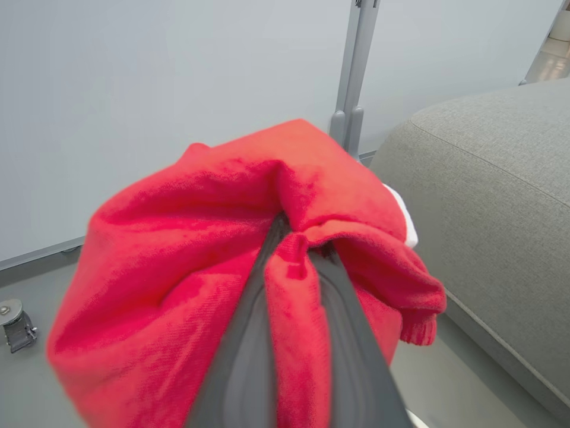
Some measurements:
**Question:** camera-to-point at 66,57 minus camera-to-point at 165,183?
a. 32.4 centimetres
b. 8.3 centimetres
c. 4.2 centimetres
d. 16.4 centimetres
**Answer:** a

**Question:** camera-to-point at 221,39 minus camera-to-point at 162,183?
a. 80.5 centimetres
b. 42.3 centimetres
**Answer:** b

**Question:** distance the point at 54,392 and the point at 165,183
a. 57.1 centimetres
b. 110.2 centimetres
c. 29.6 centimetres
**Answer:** a

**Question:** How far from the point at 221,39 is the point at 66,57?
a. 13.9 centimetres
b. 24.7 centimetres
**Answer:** b

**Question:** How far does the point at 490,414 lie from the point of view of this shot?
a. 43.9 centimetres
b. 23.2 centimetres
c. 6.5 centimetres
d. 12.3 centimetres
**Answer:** a

